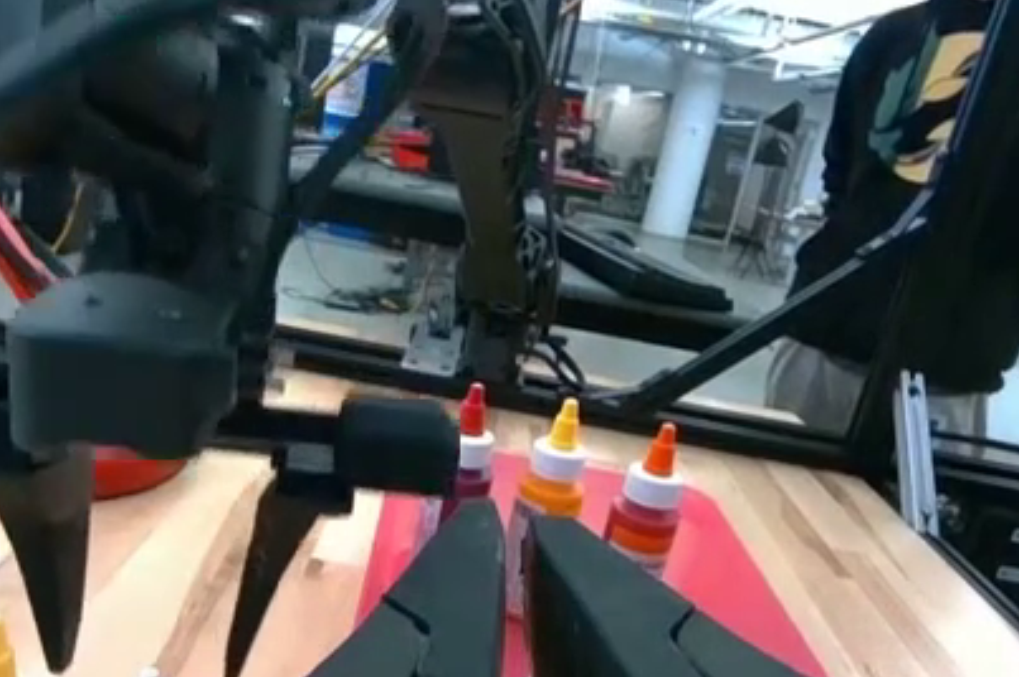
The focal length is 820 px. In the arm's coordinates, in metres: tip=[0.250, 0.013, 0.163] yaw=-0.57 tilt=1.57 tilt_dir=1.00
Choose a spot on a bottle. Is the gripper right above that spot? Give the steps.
Bottle: pixel (549, 488)
Going straight down, the gripper lands: below the picture
Error right in the picture ≈ 0.071 m
Error up in the picture ≈ 0.315 m
Picture right, in the arm's axes = (cos(yaw), sin(yaw)) = (cos(-0.57), sin(-0.57)) = (0.842, -0.540)
Picture up, in the arm's axes = (-sin(yaw), cos(yaw)) = (0.540, 0.842)
Move = error right · picture right + error up · picture up = 0.071 · (0.842, -0.540) + 0.315 · (0.540, 0.842) = (0.230, 0.227) m
Goal = tip + move = (0.250, 0.013) + (0.230, 0.227) = (0.480, 0.240) m
Distance to move = √(0.230² + 0.227²) = 0.323 m
Lined up (within 0.02 m)? 0.323 ≥ 0.02, so no
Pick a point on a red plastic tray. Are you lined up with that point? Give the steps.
Red plastic tray: pixel (752, 612)
Going straight down, the gripper lands: below the picture
Error right in the picture ≈ 0.211 m
Error up in the picture ≈ 0.323 m
Picture right, in the arm's axes = (cos(yaw), sin(yaw)) = (cos(-0.57), sin(-0.57)) = (0.842, -0.540)
Picture up, in the arm's axes = (-sin(yaw), cos(yaw)) = (0.540, 0.842)
Move = error right · picture right + error up · picture up = 0.211 · (0.842, -0.540) + 0.323 · (0.540, 0.842) = (0.352, 0.158) m
Goal = tip + move = (0.250, 0.013) + (0.352, 0.158) = (0.602, 0.171) m
Distance to move = √(0.352² + 0.158²) = 0.386 m
Lined up (within 0.02 m)? 0.386 ≥ 0.02, so no
